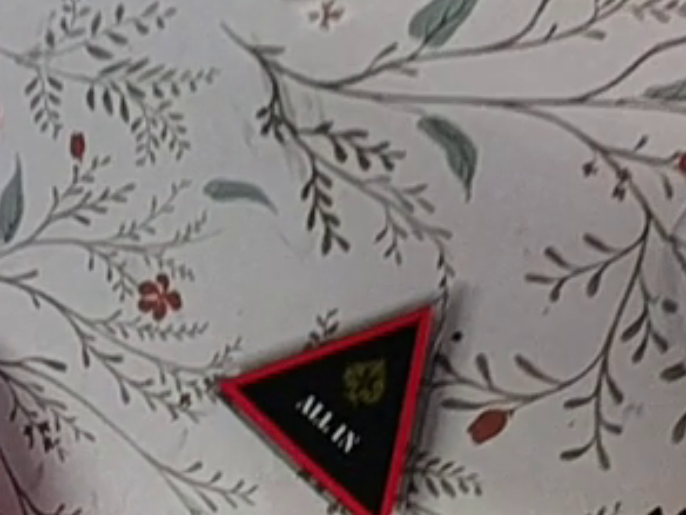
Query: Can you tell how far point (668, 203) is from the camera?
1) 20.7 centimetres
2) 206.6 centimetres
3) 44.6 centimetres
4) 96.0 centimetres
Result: 1
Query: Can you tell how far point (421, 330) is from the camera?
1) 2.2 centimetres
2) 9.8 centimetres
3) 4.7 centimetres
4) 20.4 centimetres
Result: 4
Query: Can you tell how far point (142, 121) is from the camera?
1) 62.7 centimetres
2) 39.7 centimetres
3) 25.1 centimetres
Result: 3
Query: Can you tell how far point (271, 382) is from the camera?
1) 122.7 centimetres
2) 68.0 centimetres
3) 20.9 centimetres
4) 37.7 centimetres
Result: 3
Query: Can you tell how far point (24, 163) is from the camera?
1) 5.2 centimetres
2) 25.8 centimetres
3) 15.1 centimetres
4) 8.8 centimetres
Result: 2
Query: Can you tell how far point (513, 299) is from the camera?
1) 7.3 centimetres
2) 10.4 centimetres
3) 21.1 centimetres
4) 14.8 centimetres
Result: 3
